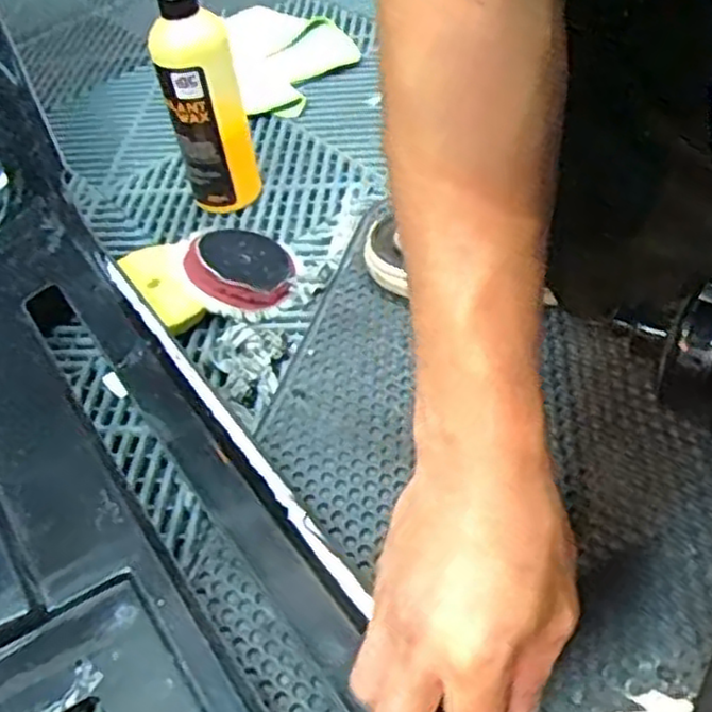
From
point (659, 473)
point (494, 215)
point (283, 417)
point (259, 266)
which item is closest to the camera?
point (494, 215)

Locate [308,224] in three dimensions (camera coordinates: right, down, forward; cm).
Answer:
(-4.1, -11.5, 70.5)

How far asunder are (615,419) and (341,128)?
0.41m

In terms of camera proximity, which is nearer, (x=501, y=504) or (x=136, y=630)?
(x=501, y=504)

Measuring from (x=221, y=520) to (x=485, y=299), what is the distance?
24.5cm

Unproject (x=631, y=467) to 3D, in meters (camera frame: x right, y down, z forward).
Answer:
(0.169, 0.068, 0.510)

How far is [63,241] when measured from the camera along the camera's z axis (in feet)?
2.19

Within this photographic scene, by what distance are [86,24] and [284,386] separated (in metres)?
0.69

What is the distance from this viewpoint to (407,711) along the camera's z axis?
33.6 centimetres

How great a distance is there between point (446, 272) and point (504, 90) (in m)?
0.08

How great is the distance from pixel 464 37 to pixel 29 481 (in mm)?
386

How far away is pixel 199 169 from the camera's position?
689 millimetres

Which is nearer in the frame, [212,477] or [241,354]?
[212,477]

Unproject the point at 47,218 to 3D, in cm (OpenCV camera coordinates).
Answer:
(-26.8, -11.9, 69.1)

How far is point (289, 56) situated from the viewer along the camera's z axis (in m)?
0.88

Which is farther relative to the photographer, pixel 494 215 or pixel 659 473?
pixel 659 473

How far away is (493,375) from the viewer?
0.34 meters

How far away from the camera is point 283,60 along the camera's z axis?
0.88 metres

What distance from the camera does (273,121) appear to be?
0.80 m

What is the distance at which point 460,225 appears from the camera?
33.5 centimetres

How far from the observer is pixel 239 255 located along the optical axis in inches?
25.23

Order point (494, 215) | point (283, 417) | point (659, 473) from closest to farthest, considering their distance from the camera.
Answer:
point (494, 215) → point (659, 473) → point (283, 417)
